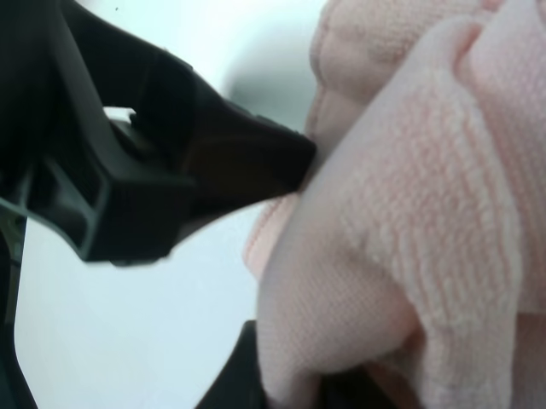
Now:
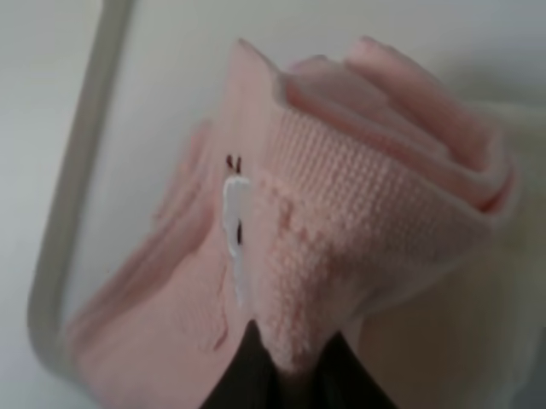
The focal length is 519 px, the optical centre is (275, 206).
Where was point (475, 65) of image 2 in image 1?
out of view
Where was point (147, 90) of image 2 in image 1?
out of view
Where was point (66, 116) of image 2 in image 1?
out of view
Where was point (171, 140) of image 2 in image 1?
out of view
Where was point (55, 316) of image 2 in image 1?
out of view
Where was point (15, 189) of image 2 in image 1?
out of view
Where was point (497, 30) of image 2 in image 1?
out of view
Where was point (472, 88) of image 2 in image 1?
out of view
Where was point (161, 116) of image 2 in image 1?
out of view
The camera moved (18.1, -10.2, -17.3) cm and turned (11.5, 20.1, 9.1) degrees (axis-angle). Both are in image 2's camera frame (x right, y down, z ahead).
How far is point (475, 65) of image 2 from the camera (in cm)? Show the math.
Match in image 1: out of view, so can't triangulate
Depth by eye ≈ 22.2 cm
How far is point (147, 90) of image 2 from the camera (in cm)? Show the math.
Match in image 1: out of view, so can't triangulate
Depth by eye ≈ 26.9 cm
